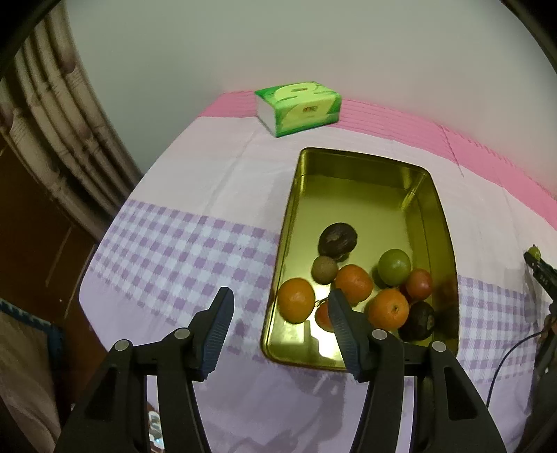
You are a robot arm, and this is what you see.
From the camera, how far is pixel (138, 243) (m)? Digits only.

0.250

Which one is more distant from the lens: pixel (122, 149) or pixel (242, 74)?

pixel (122, 149)

Do you think pixel (168, 138) or pixel (203, 375) is closer to the camera?

pixel (203, 375)

Which sits in front relative to the camera, pixel (367, 121) or pixel (144, 182)?

pixel (144, 182)

